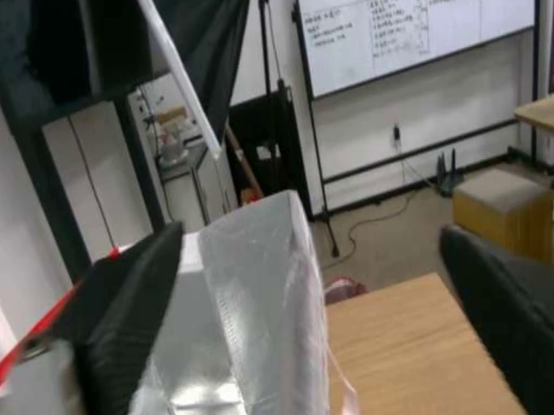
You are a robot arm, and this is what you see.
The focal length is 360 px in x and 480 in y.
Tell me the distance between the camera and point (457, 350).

0.53 metres

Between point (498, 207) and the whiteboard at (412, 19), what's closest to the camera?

Point (498, 207)

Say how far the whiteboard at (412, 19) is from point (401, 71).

0.24 metres

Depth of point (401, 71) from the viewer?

2.36 metres

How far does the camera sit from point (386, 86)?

2.65 metres

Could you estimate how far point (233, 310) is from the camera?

0.37 metres

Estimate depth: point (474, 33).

2.30 metres

